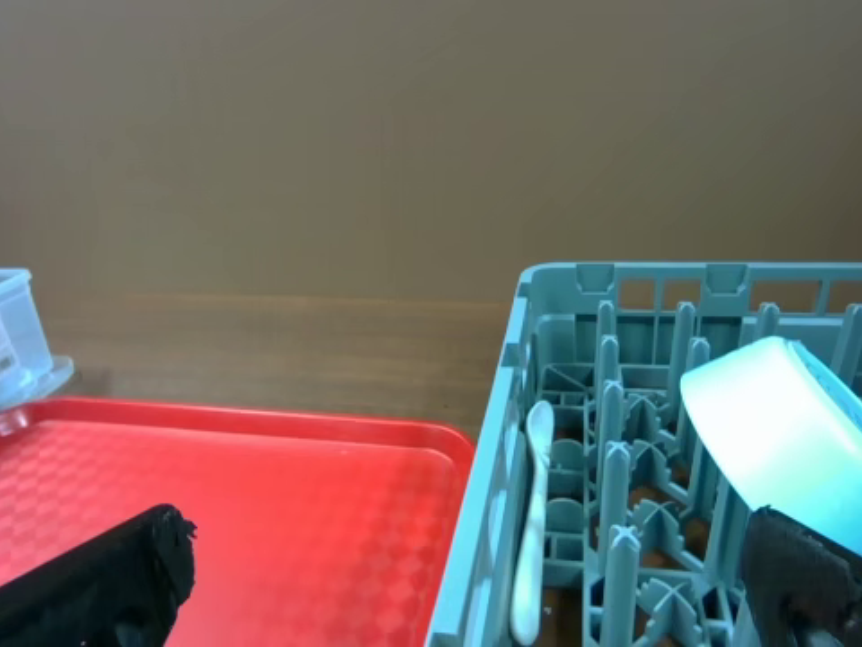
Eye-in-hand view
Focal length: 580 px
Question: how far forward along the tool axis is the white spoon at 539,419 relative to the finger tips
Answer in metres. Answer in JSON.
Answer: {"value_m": 0.240}

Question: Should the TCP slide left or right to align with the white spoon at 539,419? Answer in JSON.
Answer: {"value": "right"}

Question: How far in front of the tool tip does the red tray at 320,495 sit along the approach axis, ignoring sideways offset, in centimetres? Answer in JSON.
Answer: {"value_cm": 23.0}

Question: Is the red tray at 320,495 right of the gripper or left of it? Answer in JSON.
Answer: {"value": "left"}

